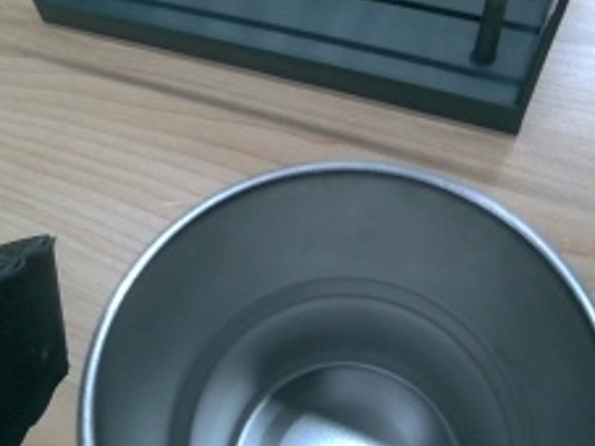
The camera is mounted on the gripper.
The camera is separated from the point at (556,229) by 7.5 inches.
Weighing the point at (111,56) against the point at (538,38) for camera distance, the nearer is the point at (538,38).
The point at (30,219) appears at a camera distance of 8.4 inches.
